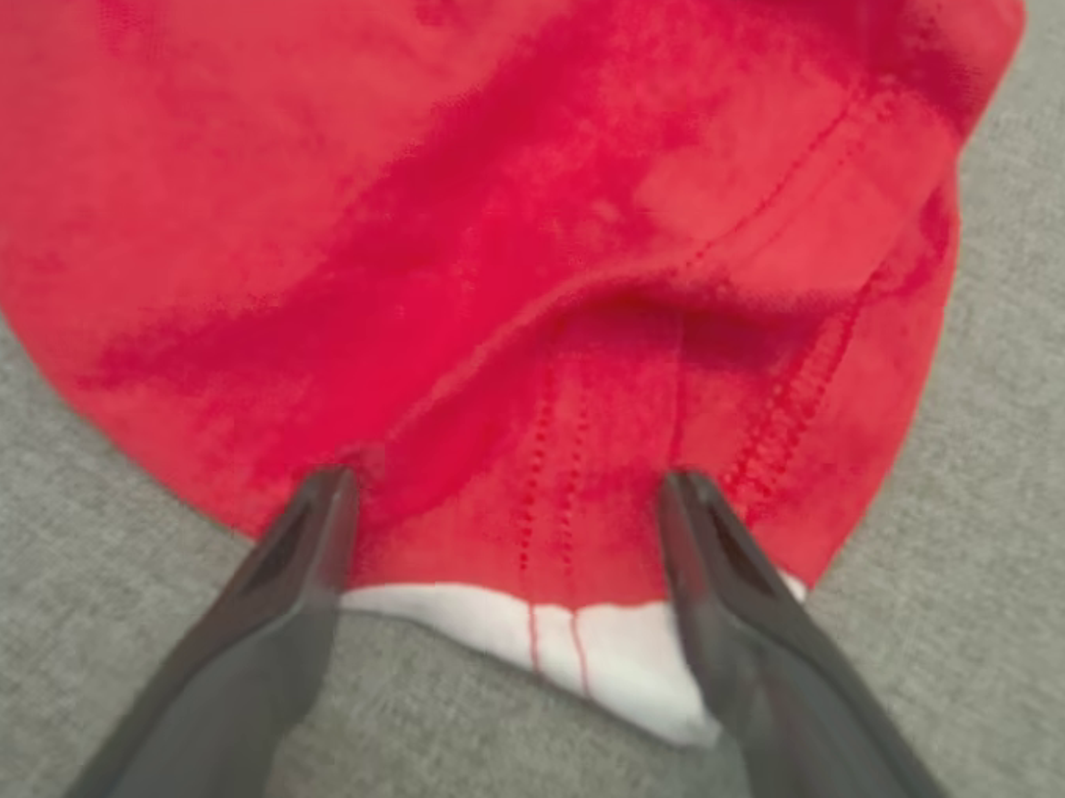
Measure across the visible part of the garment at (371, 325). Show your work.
True size ≈ 12.7 cm
Opposite edges: (11, 325), (938, 325)
Size in the image = 938 − 11 = 927 px
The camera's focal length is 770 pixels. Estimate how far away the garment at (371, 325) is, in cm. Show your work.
Distance from the camera = focal length × true size / size in the image = 770 × 12.7 / 927 = 10.5 cm
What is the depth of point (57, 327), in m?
0.09
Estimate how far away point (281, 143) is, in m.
0.10
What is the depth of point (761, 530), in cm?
9.6
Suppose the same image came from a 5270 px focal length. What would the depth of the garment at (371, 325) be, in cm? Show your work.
Distance from the camera = focal length × true size / size in the image = 5270 × 12.7 / 927 = 72.2 cm
